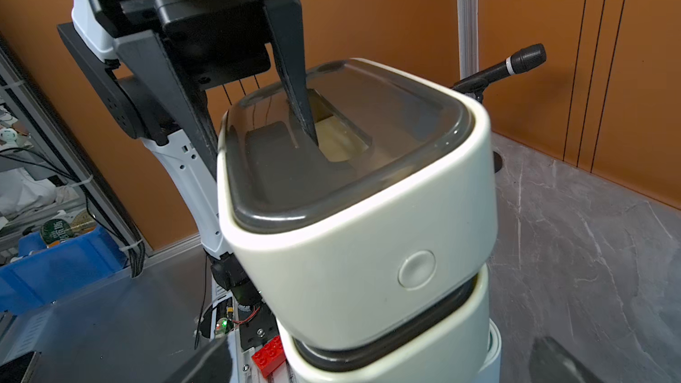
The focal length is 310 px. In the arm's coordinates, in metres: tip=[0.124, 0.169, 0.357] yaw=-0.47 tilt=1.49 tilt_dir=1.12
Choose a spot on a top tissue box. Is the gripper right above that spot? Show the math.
Top tissue box: at (355, 254)
Where the gripper would land: below the image
Offset right in the image ≈ -0.006 m
Offset up in the image ≈ 0.021 m
Image right, in the arm's axes = (cos(yaw), sin(yaw)) = (cos(-0.47), sin(-0.47)) = (0.892, -0.453)
Image up, in the arm's axes = (-sin(yaw), cos(yaw)) = (0.453, 0.892)
Move = offset right * image right + offset up * image up = -0.006 * (0.892, -0.453) + 0.021 * (0.453, 0.892) = (0.004, 0.021) m
Target = tip + move = (0.124, 0.169) + (0.004, 0.021) = (0.128, 0.190) m
Length of the move = sqrt(0.004^2 + 0.021^2) = 0.021 m
Lined up (within 0.02 m)? 0.021 >= 0.02, so no
